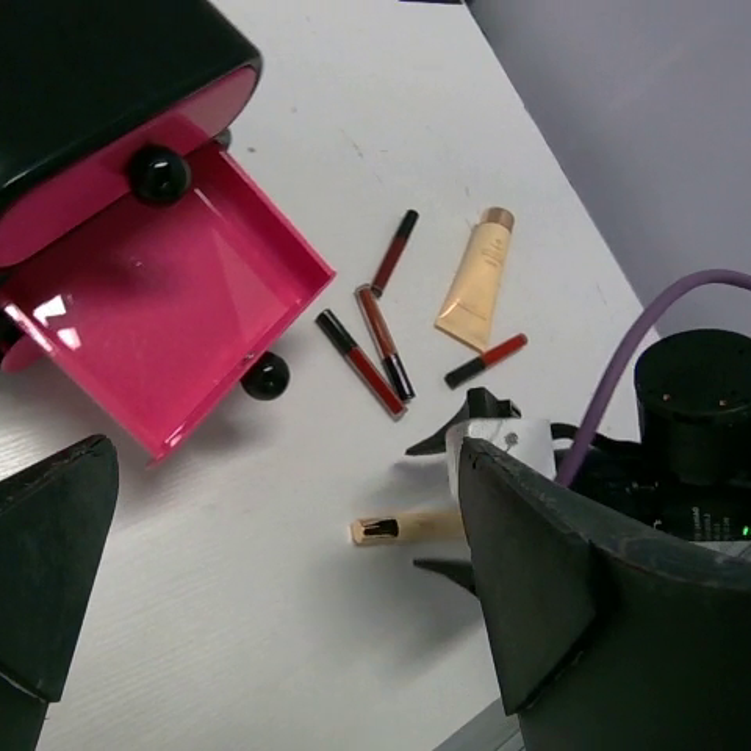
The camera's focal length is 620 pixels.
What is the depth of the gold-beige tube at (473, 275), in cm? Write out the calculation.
True span ≈ 4.0 cm
Endpoints: (457, 272), (500, 281)
Span in pixels = √((500 − 457)² + (281 − 272)²) = 44 px
Depth = focal length × true span ÷ span in pixels = 620 × 4.0 ÷ 44 = 56.4 cm
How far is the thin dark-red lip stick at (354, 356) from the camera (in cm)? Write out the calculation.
True span ≈ 10.4 cm
Endpoints: (320, 312), (401, 416)
Span in pixels = √((401 − 320)² + (416 − 312)²) = 132 px
Depth = focal length × true span ÷ span in pixels = 620 × 10.4 ÷ 132 = 48.8 cm
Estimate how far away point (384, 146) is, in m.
0.600
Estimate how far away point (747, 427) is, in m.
0.268
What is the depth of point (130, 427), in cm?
31.6
